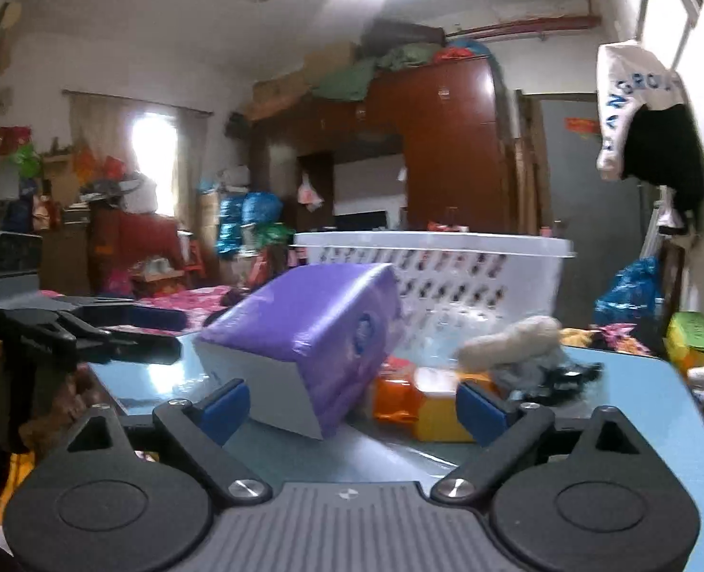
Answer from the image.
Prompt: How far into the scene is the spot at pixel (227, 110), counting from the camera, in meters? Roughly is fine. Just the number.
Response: 3.8

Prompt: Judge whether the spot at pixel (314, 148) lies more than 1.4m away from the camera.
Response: yes

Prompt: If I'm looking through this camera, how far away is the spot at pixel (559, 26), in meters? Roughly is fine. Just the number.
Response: 2.1

